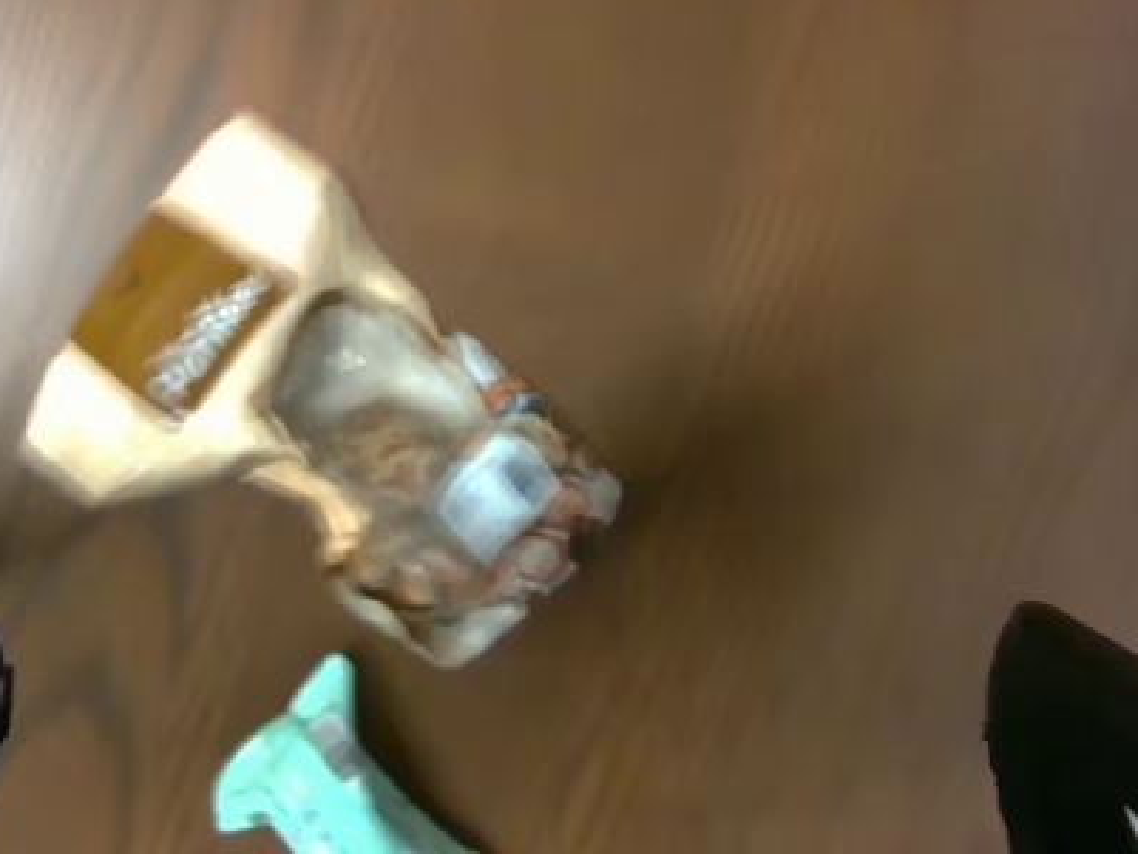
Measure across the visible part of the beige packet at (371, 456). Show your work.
Actual size ≈ 21.4 cm
Endpoints: (114, 267), (550, 588)
Size in the image = √((550 − 114)² + (588 − 267)²) = 541 px
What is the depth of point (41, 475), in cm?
36.0
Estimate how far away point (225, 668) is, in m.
0.383
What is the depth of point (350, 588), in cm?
35.3
